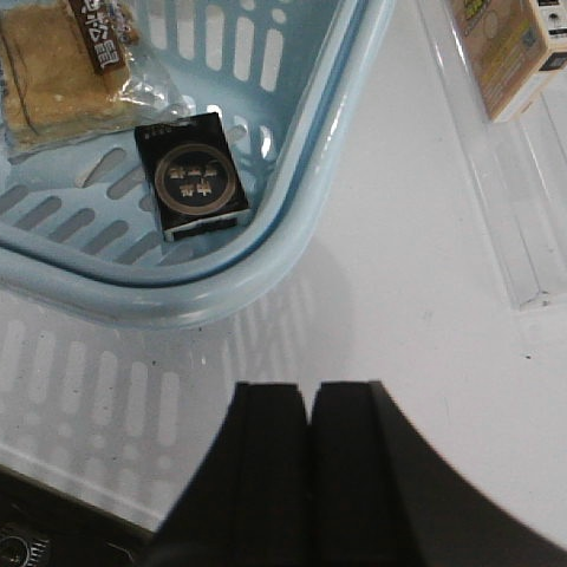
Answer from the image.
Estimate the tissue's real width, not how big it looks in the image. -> Approx. 5.4 cm.
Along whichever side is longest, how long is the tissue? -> Approx. 7.5 cm.
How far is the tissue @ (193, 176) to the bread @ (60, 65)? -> Approx. 10.0 cm.
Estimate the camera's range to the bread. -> Approx. 35.0 cm.
